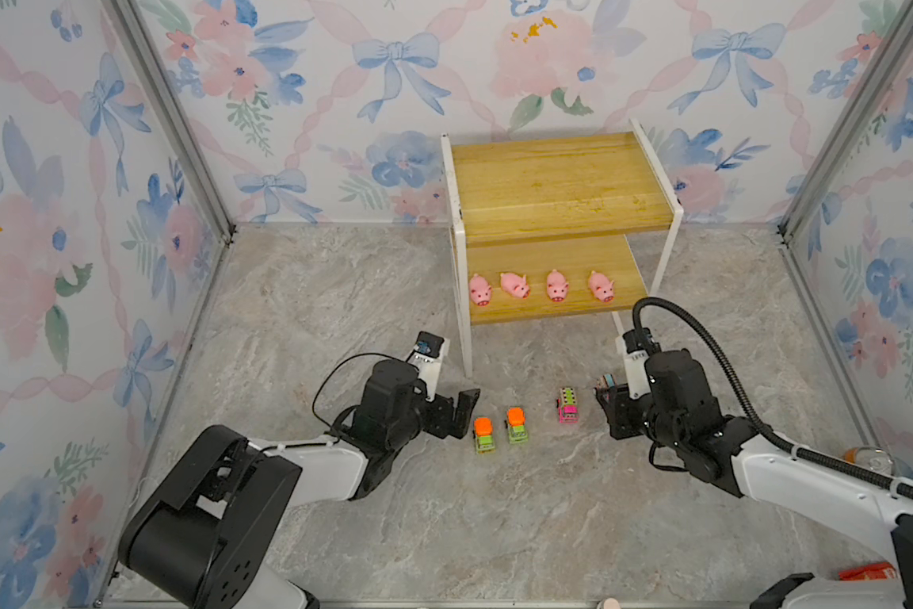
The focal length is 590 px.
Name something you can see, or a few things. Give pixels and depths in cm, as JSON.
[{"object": "pink green toy truck", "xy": [569, 413], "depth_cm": 94.1}, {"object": "pink toy pig", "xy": [601, 286], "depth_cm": 89.8}]
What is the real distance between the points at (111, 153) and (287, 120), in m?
0.29
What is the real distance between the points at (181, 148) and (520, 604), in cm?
93.9
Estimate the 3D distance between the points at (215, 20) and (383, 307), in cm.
54.1
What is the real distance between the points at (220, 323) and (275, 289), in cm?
11.6
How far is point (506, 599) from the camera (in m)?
0.80
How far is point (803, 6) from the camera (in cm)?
91.0
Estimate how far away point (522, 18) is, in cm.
92.9
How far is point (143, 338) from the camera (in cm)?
97.7
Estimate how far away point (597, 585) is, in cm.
80.8
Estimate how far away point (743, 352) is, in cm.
104.0
